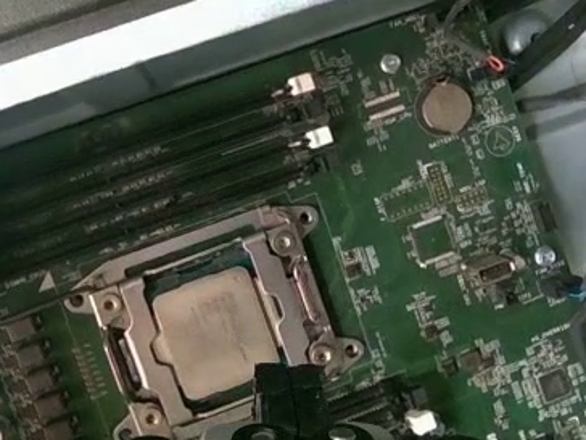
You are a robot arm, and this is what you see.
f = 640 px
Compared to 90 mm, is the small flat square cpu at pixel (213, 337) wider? Nope
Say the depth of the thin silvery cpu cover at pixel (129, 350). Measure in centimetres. About 24.0 cm
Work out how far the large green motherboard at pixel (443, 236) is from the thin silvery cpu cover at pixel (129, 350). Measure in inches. About 5.1 in
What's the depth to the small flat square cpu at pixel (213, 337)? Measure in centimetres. About 24.0 cm
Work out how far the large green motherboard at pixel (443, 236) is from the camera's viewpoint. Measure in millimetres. About 256 mm
